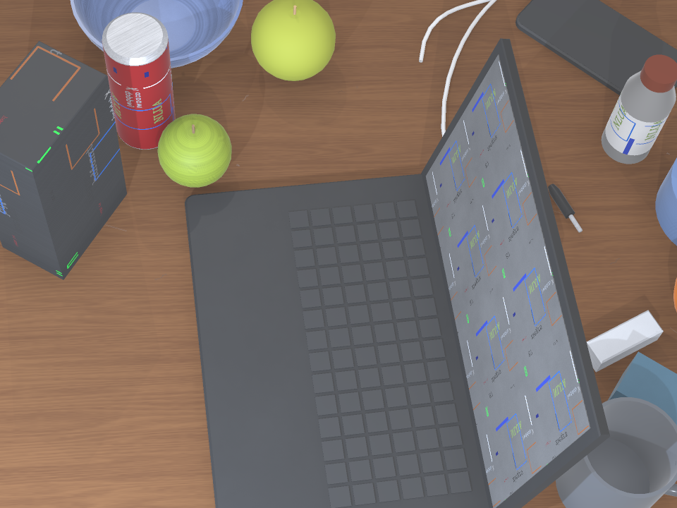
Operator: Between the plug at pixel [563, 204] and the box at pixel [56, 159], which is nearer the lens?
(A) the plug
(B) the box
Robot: B
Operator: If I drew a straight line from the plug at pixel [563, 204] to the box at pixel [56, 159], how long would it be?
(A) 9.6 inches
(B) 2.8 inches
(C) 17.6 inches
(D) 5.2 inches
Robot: C
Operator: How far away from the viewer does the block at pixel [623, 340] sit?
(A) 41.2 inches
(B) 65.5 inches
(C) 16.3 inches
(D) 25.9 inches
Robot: A
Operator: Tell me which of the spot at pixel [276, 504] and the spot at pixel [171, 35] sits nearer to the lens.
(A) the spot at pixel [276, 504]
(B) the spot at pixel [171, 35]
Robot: A
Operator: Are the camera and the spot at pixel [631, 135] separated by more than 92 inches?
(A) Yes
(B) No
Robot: B
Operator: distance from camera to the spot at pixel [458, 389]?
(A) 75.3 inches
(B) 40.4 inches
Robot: B
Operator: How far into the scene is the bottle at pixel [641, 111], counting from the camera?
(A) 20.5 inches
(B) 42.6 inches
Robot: B
